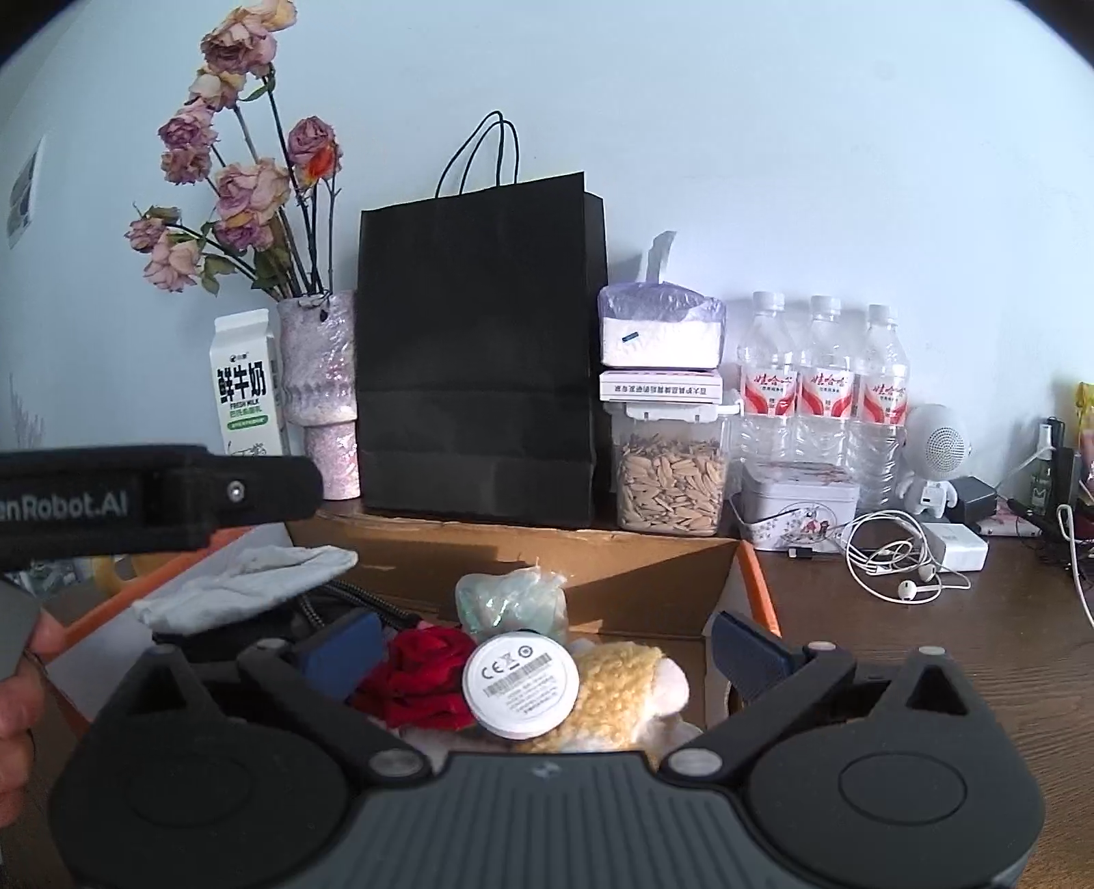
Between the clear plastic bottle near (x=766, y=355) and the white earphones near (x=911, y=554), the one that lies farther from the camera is the clear plastic bottle.
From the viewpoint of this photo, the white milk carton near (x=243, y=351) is 18.9 in away.
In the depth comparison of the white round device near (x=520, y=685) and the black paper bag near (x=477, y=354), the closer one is the white round device.
